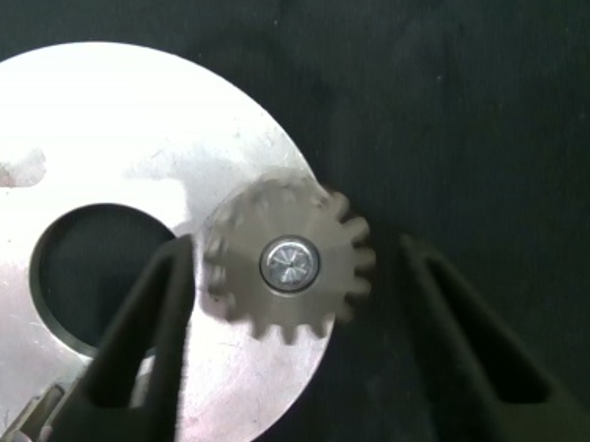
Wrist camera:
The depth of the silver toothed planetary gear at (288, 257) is 11.9 centimetres.
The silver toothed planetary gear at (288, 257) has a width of 3.9 centimetres.
